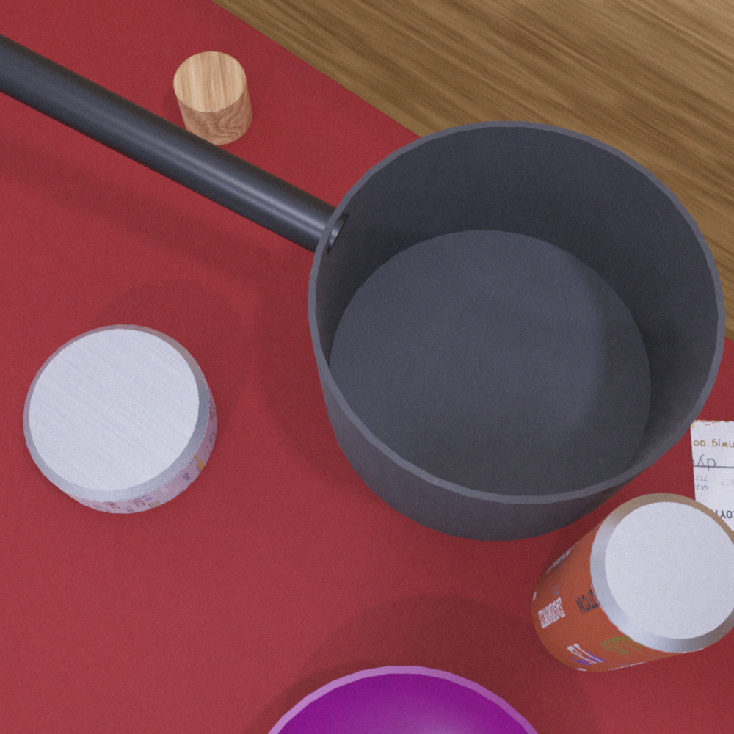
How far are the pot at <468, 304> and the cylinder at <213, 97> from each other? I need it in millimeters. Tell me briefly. Roughly 169 millimeters in a straight line.
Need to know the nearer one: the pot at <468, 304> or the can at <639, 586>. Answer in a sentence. The can is in front.
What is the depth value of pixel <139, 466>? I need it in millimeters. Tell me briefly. 442 millimeters or so.
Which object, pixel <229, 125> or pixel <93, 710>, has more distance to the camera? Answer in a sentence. Pixel <229, 125>, it's more distant.
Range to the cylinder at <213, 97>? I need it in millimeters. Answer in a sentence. It's about 511 millimeters away.
